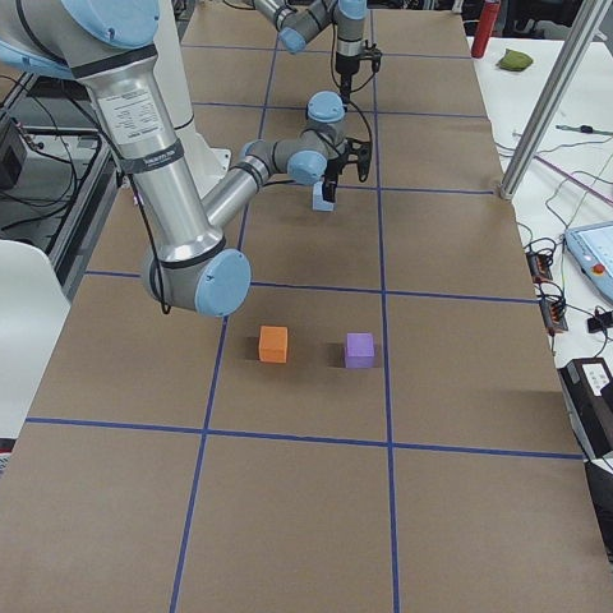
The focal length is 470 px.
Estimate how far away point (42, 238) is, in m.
2.303
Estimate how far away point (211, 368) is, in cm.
110.5
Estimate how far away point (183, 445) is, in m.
1.003
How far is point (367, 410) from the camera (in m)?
1.049
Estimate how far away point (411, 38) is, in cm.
199.1
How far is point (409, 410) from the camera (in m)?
1.046
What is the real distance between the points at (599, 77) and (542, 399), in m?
1.713
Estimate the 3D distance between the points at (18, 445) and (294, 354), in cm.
62.4
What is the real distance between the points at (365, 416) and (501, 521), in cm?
32.4
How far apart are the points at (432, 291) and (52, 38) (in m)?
0.971
